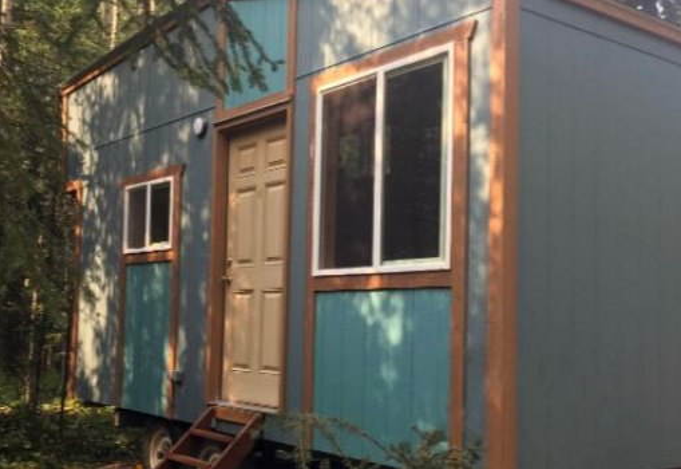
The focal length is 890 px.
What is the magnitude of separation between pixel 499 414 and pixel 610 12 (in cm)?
235

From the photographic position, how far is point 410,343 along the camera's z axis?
4.80 meters

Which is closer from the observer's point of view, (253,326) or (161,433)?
(253,326)

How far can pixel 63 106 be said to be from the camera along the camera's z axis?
10046 mm

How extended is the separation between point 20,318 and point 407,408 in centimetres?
611

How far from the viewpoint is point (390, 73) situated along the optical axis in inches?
201

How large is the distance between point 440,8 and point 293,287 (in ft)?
6.71

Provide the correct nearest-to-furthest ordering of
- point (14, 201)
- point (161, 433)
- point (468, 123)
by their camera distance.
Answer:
point (468, 123)
point (14, 201)
point (161, 433)

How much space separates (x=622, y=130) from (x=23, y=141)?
4595 mm

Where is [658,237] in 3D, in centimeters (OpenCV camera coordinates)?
(186, 2, 518)

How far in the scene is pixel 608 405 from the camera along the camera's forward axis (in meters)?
4.79

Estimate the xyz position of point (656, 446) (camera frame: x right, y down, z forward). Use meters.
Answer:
(1.79, 1.21, 5.05)

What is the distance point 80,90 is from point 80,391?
3.23 metres

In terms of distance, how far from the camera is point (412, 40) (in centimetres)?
499

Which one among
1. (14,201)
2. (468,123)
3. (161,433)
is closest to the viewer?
(468,123)

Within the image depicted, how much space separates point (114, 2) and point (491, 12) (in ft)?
8.40

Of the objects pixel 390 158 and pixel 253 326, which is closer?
pixel 390 158

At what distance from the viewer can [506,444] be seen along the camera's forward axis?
4.22 metres

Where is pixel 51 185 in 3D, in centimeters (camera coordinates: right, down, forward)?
(-225, -38, 690)

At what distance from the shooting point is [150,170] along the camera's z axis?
314 inches

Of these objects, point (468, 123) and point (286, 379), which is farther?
point (286, 379)

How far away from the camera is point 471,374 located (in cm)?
439

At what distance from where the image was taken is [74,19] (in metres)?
5.13
